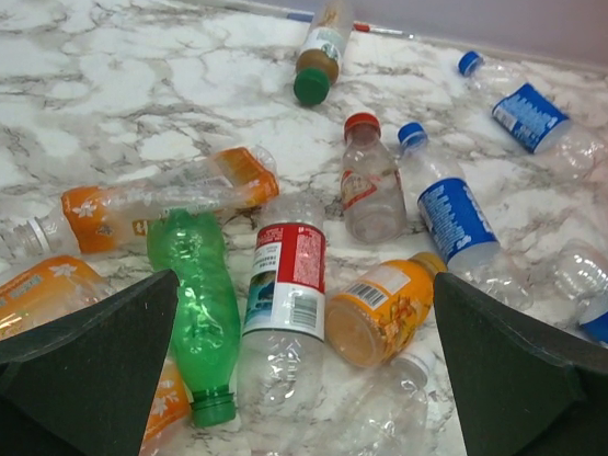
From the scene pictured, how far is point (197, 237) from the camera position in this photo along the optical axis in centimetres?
33.2

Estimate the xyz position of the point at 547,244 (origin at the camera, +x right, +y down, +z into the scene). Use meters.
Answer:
(0.274, 0.019, 0.469)

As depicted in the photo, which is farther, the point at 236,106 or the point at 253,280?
the point at 236,106

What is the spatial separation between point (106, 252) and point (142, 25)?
314mm

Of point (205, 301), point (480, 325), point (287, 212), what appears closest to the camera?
point (480, 325)

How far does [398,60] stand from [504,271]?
343 mm

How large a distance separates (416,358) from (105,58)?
0.460 metres

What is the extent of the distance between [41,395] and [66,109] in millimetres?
443

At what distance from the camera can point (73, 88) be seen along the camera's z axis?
1.522 ft

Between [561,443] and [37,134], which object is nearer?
[561,443]

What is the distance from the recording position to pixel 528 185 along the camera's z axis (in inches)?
20.14

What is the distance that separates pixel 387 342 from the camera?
315mm

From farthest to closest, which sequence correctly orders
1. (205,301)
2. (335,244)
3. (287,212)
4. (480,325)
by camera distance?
1. (335,244)
2. (287,212)
3. (205,301)
4. (480,325)

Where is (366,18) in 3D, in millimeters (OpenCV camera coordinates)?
(92, -310, 627)

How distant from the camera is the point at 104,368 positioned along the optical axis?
4.01 inches

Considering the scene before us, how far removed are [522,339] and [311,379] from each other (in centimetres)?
24.5

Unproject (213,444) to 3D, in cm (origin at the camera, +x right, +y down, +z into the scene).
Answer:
(-6.6, 15.8, 31.6)

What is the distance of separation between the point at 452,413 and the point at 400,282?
125 millimetres

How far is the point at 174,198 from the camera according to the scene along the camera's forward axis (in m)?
0.350

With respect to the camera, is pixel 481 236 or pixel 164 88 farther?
pixel 164 88

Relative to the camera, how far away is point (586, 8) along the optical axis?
1.993 ft

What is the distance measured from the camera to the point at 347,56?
57.6cm

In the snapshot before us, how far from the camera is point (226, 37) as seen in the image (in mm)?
550
